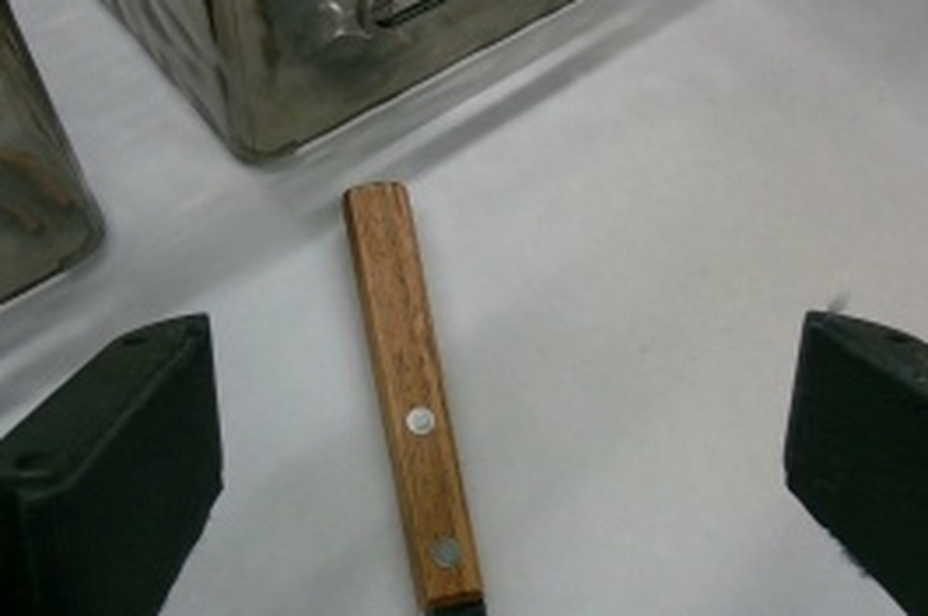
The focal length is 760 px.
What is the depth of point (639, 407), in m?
0.182
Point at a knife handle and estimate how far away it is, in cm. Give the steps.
Pixel: (376, 204)
Opposite edges: (373, 188), (451, 604)
Size in pixels = √((451 − 373)² + (604 − 188)²) = 423 px
True size ≈ 9.7 cm
Depth = focal length × true size / size in pixels = 760 × 9.7 / 423 = 17.4 cm
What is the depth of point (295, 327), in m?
0.181
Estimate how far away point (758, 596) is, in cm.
16.4
